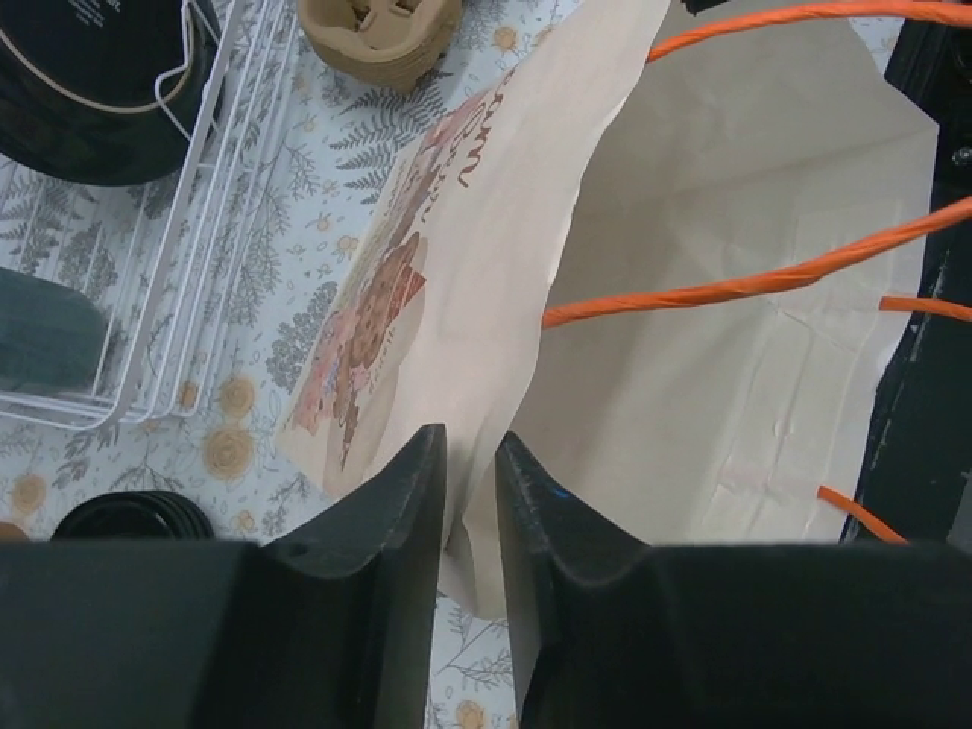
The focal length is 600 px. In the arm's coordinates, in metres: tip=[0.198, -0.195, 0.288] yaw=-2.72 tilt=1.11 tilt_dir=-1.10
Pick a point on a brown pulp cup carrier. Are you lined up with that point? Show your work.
Brown pulp cup carrier: at (369, 52)
Spot straight below the gripper: (468, 442)
Offset right in the image ≈ -0.091 m
Offset up in the image ≈ 0.288 m
Image right, in the arm's axes = (cos(yaw), sin(yaw)) = (cos(-2.72), sin(-2.72)) = (-0.912, -0.409)
Image up, in the arm's axes = (-sin(yaw), cos(yaw)) = (0.409, -0.912)
Move = offset right × image right + offset up × image up = -0.091 × (-0.912, -0.409) + 0.288 × (0.409, -0.912) = (0.201, -0.225) m
Goal = tip + move = (0.198, -0.195) + (0.201, -0.225) = (0.399, -0.420) m
Distance to move = √(0.201² + (-0.225)²) = 0.302 m
Lined up (within 0.02 m)? 0.302 ≥ 0.02, so no
